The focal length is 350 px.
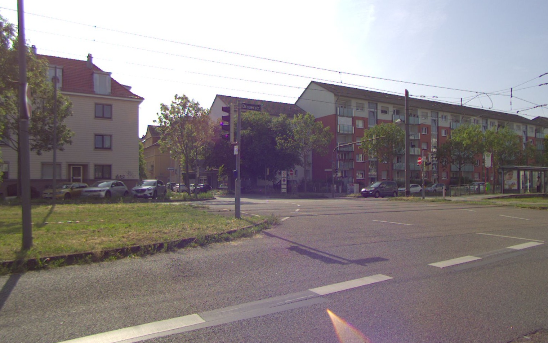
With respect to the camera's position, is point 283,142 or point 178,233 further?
point 283,142

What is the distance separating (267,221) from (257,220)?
47 cm

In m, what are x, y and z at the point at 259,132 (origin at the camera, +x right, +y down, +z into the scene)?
(-1.89, -4.63, 43.45)

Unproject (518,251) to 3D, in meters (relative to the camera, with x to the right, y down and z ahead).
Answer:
(4.92, 1.56, 7.47)

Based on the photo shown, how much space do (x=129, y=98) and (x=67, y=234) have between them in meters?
32.9

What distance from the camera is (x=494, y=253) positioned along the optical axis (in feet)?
23.6

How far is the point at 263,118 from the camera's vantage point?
45.8m

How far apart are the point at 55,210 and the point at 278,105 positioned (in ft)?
162

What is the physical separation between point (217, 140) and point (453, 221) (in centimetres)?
3381

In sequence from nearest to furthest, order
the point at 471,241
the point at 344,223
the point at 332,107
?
1. the point at 471,241
2. the point at 344,223
3. the point at 332,107

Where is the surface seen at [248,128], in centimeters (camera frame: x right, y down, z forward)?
(-315, -499, 4245)

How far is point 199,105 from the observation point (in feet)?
103

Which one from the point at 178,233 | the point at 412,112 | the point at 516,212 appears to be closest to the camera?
the point at 178,233

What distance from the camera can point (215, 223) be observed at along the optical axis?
9.00 meters

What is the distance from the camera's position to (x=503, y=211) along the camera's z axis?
1529 centimetres

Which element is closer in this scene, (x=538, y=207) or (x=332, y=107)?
(x=538, y=207)

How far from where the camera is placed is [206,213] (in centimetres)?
1216

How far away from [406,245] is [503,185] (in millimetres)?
34128

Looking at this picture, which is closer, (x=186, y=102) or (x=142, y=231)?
(x=142, y=231)

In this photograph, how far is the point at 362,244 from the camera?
7780 mm

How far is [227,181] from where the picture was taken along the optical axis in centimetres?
5247

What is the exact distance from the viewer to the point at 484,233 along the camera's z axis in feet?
31.9

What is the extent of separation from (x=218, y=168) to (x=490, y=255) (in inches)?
1663
